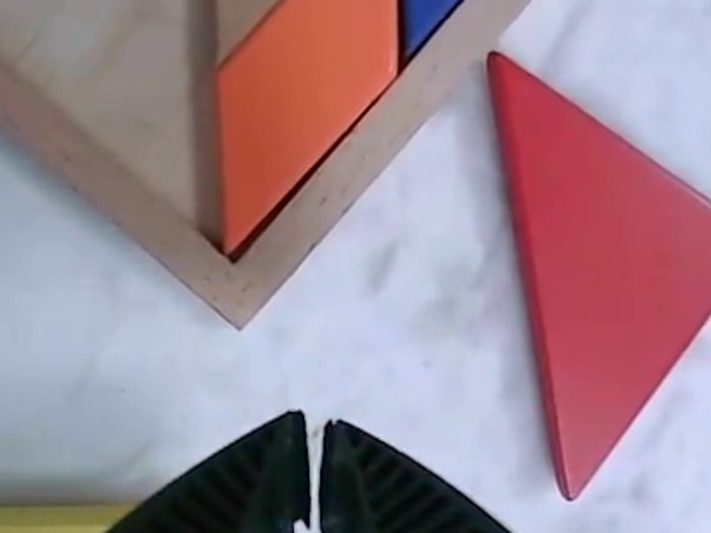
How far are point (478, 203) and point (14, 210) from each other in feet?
0.318

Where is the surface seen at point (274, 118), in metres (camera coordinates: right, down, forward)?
(-0.016, -0.029, 0.154)

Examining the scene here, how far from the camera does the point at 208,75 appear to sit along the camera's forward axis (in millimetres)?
160

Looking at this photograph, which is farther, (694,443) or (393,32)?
(694,443)

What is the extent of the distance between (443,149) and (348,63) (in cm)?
2.8

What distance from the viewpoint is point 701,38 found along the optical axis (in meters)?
0.168

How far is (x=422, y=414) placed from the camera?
17.4 centimetres

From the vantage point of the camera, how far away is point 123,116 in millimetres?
160

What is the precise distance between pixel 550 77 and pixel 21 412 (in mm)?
134

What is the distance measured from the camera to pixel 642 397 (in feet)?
0.551

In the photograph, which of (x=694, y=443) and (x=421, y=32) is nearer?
(x=421, y=32)

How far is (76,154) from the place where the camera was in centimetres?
16.0

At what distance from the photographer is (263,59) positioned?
153mm

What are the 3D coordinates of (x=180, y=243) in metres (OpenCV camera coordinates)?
(-0.036, -0.005, 0.160)

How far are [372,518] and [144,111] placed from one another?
97mm

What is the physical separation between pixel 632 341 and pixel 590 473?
31mm

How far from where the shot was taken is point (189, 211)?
0.536ft

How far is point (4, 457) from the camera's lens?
0.170 metres

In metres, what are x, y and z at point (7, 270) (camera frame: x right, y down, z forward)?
(-0.073, 0.001, 0.165)

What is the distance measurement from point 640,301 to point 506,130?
1.82 inches
